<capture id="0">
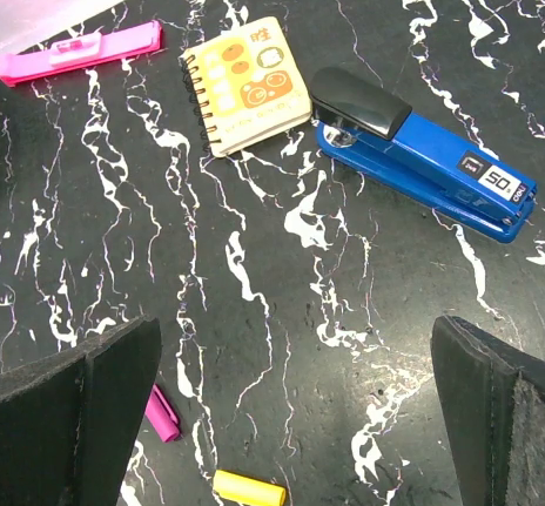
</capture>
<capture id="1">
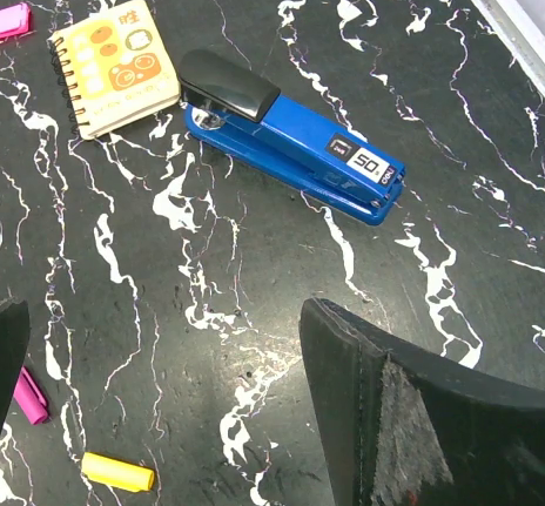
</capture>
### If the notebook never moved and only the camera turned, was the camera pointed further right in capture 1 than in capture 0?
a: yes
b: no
a

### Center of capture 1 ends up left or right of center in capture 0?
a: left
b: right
b

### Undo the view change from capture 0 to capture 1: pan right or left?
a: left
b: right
a

